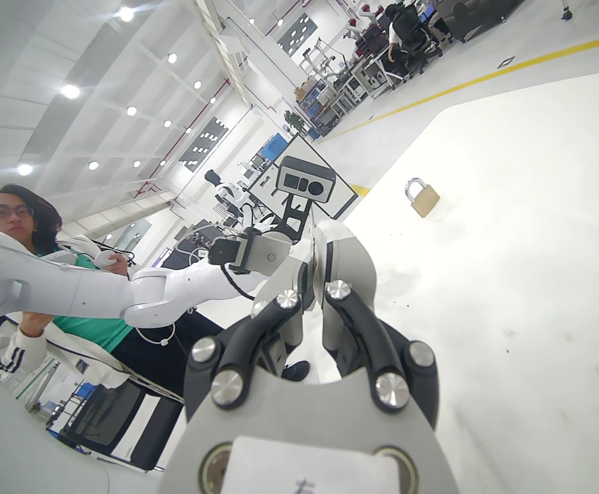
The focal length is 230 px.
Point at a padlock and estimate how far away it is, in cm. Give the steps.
Location: (427, 198)
Edges: (411, 204), (430, 185)
Size in pixels = sqrt((430 - 411)**2 + (204 - 185)**2) = 27 px
Actual size ~ 4.3 cm
Distance from the camera = focal length * actual size / size in pixels = 230 * 4.3 / 27 = 36.6 cm
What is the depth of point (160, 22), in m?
3.213
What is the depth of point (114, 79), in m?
3.287
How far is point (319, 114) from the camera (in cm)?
540.9
